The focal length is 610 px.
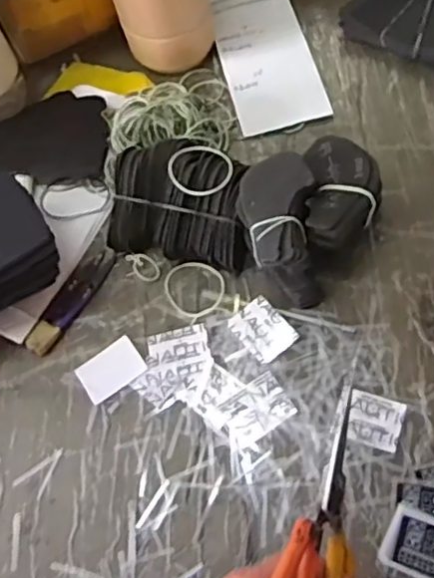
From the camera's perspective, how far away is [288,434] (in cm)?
44.5

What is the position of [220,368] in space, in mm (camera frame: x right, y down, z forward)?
(4, 61, 474)

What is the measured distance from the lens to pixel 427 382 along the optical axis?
1.464ft

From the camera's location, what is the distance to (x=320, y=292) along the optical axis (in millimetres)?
496

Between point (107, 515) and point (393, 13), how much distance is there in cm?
53.1

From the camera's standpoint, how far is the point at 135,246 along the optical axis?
52.5cm

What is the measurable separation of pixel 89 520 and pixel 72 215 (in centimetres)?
26.0

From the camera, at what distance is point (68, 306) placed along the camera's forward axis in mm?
519

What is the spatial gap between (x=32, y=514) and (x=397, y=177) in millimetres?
398

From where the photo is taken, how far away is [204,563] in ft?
1.36

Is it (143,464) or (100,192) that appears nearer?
(143,464)

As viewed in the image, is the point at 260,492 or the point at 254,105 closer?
the point at 260,492

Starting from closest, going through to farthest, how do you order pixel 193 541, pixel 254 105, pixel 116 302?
pixel 193 541, pixel 116 302, pixel 254 105

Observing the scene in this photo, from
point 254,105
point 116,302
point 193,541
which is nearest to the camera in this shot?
point 193,541

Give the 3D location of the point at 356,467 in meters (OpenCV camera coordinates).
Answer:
(0.099, 0.126, 0.425)

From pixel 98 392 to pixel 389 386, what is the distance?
22.2 cm

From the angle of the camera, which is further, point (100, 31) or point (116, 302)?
point (100, 31)

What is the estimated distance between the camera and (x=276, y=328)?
1.582ft

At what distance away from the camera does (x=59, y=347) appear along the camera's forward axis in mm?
507

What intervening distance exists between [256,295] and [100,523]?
0.20 meters

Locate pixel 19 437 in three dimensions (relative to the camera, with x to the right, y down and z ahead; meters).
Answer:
(-0.146, 0.112, 0.478)

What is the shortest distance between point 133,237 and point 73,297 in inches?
2.75

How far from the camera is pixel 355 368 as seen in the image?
46.1 cm
